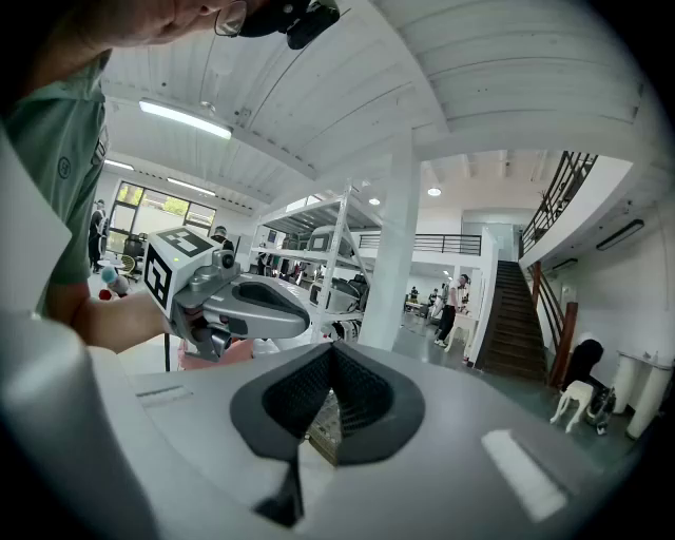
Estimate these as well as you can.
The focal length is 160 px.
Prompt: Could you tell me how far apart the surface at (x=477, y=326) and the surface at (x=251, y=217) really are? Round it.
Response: 7.0 m

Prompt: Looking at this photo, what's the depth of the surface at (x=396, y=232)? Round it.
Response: 1.3 m

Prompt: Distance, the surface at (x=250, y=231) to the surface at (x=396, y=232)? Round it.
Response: 5.4 m

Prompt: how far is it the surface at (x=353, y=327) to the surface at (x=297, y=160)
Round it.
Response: 2.7 m

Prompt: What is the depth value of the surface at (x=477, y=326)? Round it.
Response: 2.3 m

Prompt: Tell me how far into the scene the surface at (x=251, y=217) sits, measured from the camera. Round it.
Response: 5.1 m

